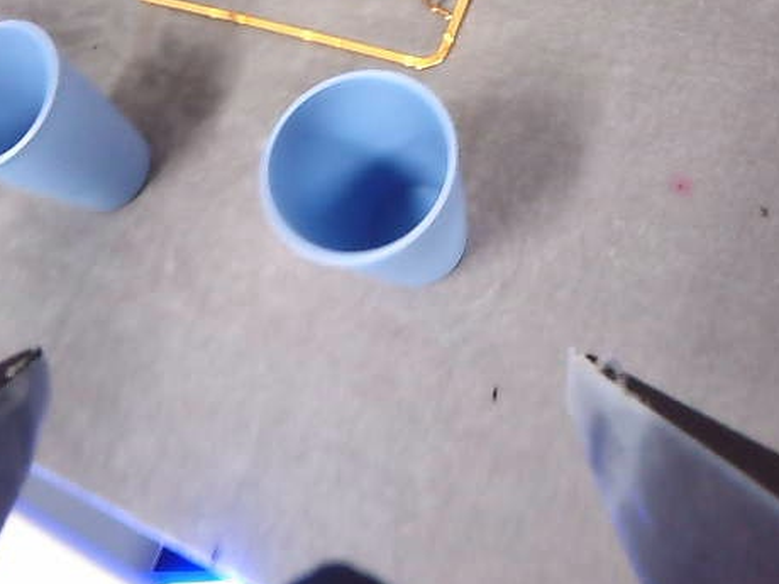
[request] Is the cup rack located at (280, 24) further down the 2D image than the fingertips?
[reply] no
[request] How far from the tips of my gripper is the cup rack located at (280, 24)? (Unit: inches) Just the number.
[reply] 14.5
